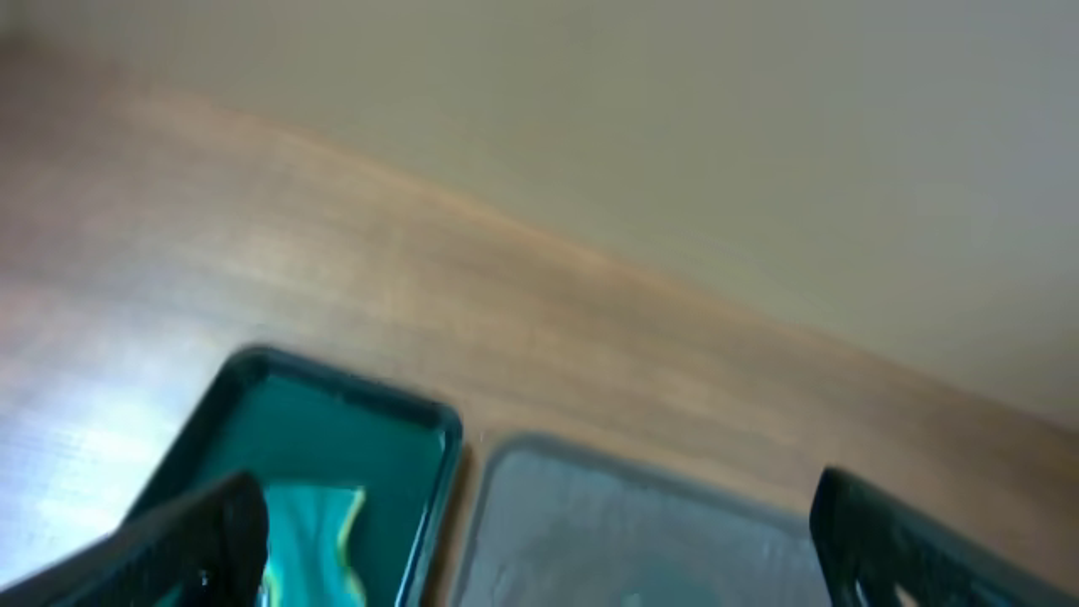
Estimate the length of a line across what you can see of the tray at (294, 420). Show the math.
Actual size ≈ 19.4 cm
Edges: (183, 429), (443, 517)
Apparent size = √((443 − 183)² + (517 − 429)²) = 274 px
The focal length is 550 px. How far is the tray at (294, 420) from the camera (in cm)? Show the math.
Distance from the camera = focal length × actual size / apparent size = 550 × 19.4 / 274 = 38.9 cm
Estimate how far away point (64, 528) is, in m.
0.35
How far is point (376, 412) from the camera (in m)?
0.45
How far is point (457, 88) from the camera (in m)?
0.52
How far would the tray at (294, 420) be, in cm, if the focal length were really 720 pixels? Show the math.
Distance from the camera = focal length × actual size / apparent size = 720 × 19.4 / 274 = 51.0 cm
